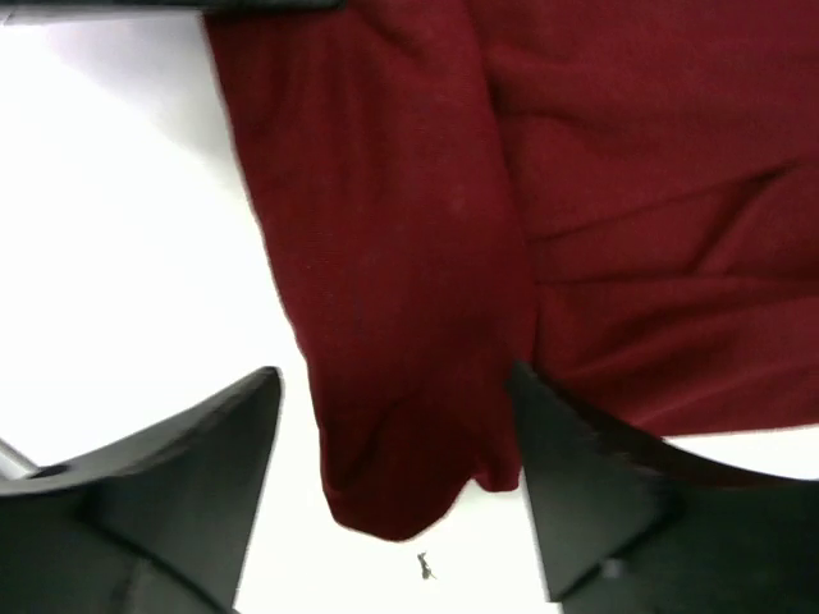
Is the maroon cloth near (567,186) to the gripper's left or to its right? The maroon cloth near (567,186)? right.
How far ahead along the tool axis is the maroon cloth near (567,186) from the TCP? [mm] 38 millimeters or so.
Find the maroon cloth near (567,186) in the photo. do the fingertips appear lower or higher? The fingertips are lower in the photo.
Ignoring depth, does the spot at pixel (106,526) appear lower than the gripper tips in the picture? Yes.
